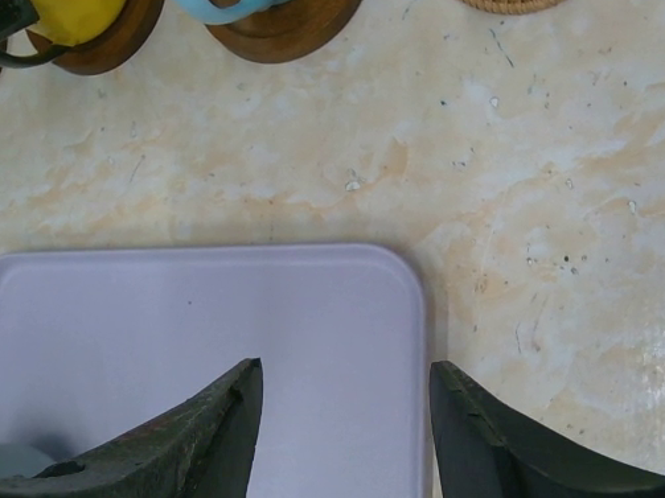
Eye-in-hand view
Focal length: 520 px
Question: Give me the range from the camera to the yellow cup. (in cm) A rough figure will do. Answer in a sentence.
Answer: Seen from the camera, the yellow cup lies at a depth of 30 centimetres.

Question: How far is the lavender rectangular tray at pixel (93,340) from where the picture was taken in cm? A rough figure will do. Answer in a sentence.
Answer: The distance from the camera to the lavender rectangular tray is 33 centimetres.

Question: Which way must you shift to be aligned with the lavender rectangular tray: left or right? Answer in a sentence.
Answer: To line up with the lavender rectangular tray, the gripper must shift left.

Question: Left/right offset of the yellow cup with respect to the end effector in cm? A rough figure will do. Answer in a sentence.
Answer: Taken left-right from the claw, the yellow cup is located 16 centimetres to the left.

